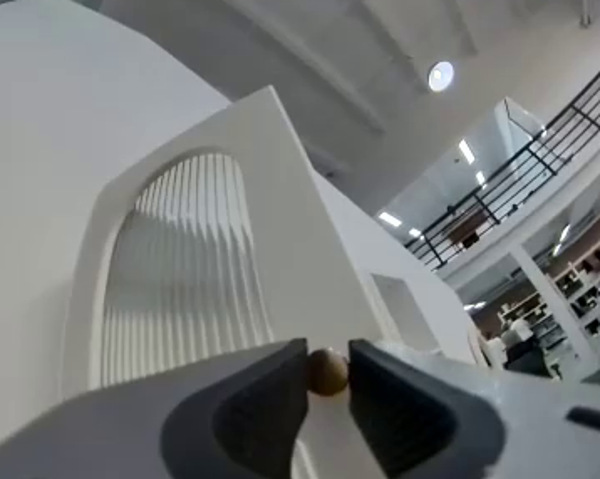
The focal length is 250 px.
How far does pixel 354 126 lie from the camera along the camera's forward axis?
15.653ft

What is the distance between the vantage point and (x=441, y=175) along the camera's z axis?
540.8cm

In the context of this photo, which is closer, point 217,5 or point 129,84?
point 129,84

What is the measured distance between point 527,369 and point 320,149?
5.10 metres

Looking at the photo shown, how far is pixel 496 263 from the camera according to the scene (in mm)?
3445

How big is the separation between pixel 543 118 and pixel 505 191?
1.93 metres

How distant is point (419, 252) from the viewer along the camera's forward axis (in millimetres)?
4752

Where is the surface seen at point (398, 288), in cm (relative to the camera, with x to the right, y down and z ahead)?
(38.5, 20.2, 94.9)

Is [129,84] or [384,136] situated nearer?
[129,84]

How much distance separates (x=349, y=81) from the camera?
4029 millimetres

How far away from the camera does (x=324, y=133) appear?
4784 mm

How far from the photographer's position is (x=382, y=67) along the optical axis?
152.11 inches

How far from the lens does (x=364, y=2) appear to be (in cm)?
286.8

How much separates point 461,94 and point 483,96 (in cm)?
63.6

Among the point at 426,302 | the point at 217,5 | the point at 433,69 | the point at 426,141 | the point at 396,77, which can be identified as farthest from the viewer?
the point at 426,141

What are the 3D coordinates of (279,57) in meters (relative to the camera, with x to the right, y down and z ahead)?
(-0.410, -2.905, 3.483)

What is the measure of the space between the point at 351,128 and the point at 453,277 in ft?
11.56
